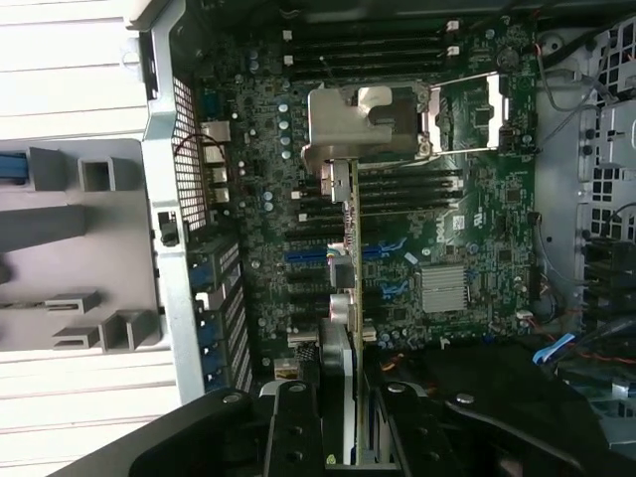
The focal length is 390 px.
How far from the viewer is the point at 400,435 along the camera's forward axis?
83 mm

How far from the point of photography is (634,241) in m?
0.339

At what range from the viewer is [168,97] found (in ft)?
0.734

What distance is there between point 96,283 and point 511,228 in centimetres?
41.5

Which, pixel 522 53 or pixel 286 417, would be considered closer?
pixel 286 417

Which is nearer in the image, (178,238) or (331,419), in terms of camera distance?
(331,419)

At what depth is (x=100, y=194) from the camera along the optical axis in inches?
14.88

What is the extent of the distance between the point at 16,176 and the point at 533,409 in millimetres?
446

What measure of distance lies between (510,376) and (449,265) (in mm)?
111

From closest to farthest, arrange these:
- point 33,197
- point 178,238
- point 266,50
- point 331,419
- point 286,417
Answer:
point 286,417 → point 331,419 → point 178,238 → point 266,50 → point 33,197

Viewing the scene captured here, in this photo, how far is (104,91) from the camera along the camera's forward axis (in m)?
0.367

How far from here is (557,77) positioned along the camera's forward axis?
0.372 meters

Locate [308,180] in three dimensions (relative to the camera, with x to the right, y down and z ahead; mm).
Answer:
(-8, -59, 364)

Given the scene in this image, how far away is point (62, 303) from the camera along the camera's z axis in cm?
36.7

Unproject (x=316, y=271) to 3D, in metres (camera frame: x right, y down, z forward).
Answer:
(0.000, 0.027, 0.380)

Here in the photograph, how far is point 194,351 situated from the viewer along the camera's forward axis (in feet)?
0.760

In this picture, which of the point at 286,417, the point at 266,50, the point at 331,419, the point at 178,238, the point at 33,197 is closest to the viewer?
the point at 286,417

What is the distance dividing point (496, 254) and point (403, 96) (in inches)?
6.95

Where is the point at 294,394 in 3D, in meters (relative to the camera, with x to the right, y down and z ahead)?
(-0.006, 0.040, 0.103)

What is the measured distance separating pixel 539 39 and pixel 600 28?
0.055m

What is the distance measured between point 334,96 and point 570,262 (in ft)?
1.241

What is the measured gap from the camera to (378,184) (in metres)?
0.366

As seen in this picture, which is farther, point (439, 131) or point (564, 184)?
point (564, 184)
